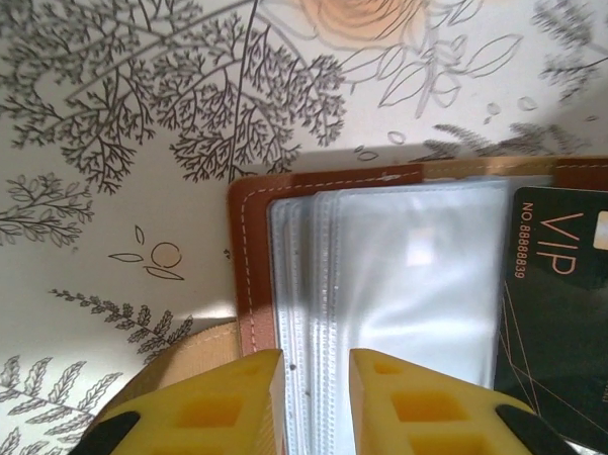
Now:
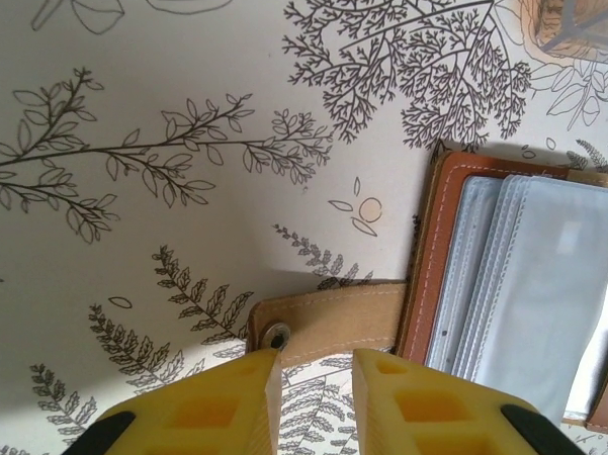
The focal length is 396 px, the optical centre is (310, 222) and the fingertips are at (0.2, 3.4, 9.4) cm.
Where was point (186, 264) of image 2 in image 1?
out of view
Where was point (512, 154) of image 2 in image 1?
[340, 161]
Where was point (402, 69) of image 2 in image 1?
[154, 102]
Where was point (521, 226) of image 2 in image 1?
[342, 248]
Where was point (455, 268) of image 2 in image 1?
[285, 299]
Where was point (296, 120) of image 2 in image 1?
[38, 184]
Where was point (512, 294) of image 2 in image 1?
[356, 319]
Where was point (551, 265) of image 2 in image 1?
[404, 279]
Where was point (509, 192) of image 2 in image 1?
[318, 213]
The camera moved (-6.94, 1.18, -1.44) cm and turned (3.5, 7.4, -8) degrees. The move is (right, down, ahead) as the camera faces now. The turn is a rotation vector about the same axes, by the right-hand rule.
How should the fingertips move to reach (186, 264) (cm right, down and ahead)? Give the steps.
Match in image 1: out of view, so can't triangulate
Estimated depth ≈ 9.5 cm
Right of the camera = (x − centre x) × depth ÷ focal length = (186 − 310) × 9.5 ÷ 396 = -3.0 cm
Down from the camera = (y − centre y) × depth ÷ focal length = (264 − 222) × 9.5 ÷ 396 = 1.0 cm
Offset = (right, down, depth) − fingertips = (-3.0, 1.0, 9.5) − (0.2, 3.4, 9.4) = (-3.2, -2.4, 0.1) cm
If I closed now, would that point be between the fingertips? no
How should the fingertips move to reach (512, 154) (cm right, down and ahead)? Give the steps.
Match in image 1: (340, 161)
Lens distortion: small
Corrected for the turn = (340, 161) rotated by (-3.5, -7.4, 8) degrees = (295, 187)
Disparity in x = 295 − 512 = -217 px
Pixels from centre = 295 − 310 = -15 px
Depth = (focal length × move right − pixels from centre × move ahead) ÷ disparity = (396 × (-6.94) − (-15) × (-1.44)) ÷ (-217) = (-2748.24 − 21.6) ÷ (-217) = -2769.84 ÷ (-217) = 12.8 cm
Right of the camera = (x − centre x) × depth ÷ focal length = (512 − 310) × 12.8 ÷ 396 = 6.5 cm
Down from the camera = (y − centre y) × depth ÷ focal length = (154 − 222) × 12.8 ÷ 396 = -2.2 cm
Offset = (right, down, depth) − fingertips = (6.5, -2.2, 12.8) − (0.2, 3.4, 9.4) = (6.3, -5.6, 3.4) cm
If I closed now, would that point be between the fingertips? no
